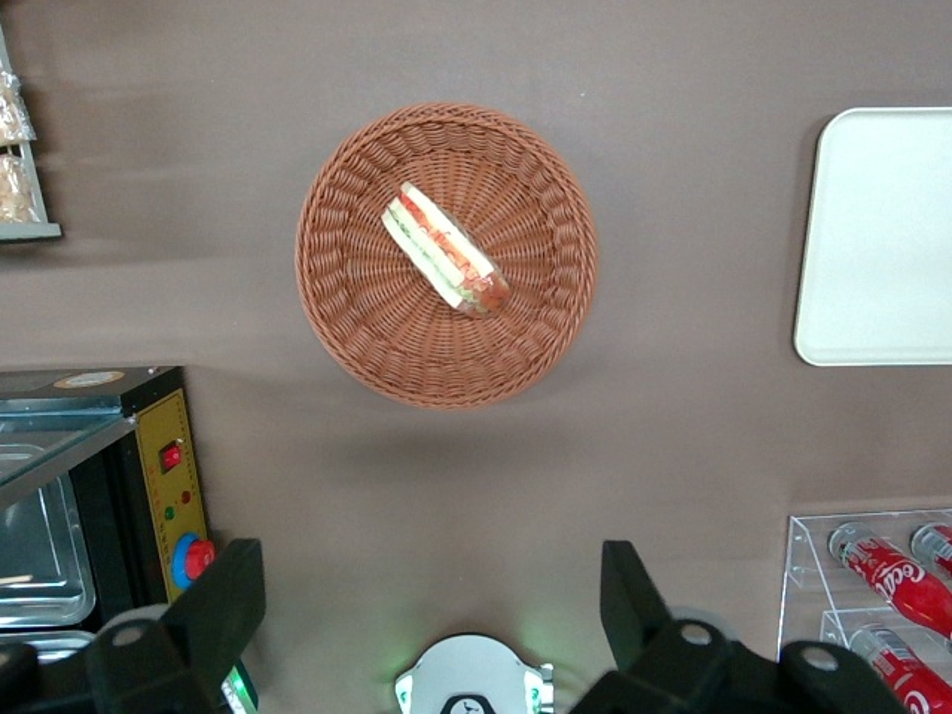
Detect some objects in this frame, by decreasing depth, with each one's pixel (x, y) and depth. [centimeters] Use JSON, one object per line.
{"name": "clear plastic bin", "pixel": [823, 600], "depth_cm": 71.1}
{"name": "white tray", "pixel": [876, 283], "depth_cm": 61.6}
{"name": "brown wicker basket", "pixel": [365, 301], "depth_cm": 60.9}
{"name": "clear plastic bin", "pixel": [45, 567], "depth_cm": 57.2}
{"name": "gray rack", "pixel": [42, 229], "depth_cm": 56.9}
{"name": "red soda bottle", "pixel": [920, 595], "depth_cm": 56.5}
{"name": "red soda bottle", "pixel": [917, 686], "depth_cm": 55.6}
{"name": "wrapped bread", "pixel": [461, 274], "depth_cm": 49.3}

